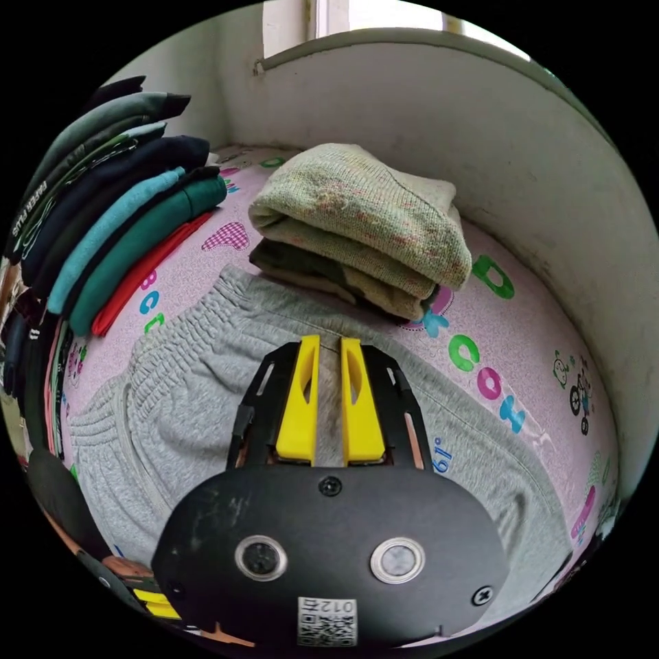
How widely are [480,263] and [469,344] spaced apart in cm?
19.2

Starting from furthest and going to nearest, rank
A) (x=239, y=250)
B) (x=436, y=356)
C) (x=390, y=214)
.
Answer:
(x=239, y=250) > (x=436, y=356) > (x=390, y=214)

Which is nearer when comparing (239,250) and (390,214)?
(390,214)

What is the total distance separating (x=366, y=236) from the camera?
0.151 m

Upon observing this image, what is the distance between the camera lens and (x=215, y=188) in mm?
305

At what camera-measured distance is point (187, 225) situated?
0.304 meters

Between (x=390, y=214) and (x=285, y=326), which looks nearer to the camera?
(x=390, y=214)

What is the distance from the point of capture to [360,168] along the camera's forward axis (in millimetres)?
153

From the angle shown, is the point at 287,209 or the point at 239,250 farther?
the point at 239,250

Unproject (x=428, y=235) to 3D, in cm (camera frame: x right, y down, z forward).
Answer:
(8.0, -8.2, 13.5)

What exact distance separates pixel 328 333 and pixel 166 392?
0.668 ft

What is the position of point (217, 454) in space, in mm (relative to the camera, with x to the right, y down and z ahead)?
(-112, 116, 149)

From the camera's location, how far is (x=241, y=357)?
195 mm

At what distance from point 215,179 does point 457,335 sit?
552 millimetres

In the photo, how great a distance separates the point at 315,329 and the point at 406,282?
10.5 cm

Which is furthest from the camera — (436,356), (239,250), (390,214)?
(239,250)

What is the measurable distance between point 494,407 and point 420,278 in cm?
18.7

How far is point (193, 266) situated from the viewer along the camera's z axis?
276 millimetres

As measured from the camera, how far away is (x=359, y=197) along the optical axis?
5.51 inches

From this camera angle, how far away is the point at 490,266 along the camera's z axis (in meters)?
0.284

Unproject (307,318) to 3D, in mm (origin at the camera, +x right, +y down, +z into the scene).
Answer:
(-27, -20, 216)

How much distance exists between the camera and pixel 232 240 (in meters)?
0.303

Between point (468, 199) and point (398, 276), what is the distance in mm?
372
